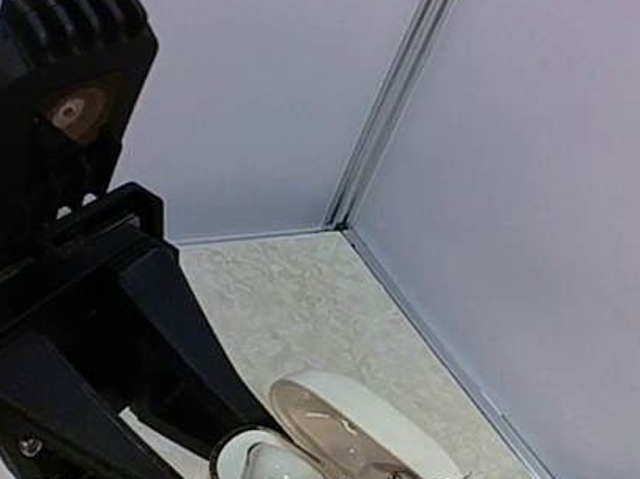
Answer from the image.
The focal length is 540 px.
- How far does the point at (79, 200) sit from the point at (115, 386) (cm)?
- 7.5 centimeters
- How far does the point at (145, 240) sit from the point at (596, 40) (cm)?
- 54.3 centimeters
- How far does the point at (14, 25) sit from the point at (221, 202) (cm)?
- 69.7 centimeters
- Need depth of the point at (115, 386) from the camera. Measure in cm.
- 16.4 centimeters
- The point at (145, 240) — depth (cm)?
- 14.8 centimeters
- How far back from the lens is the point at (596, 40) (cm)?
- 50.4 centimeters
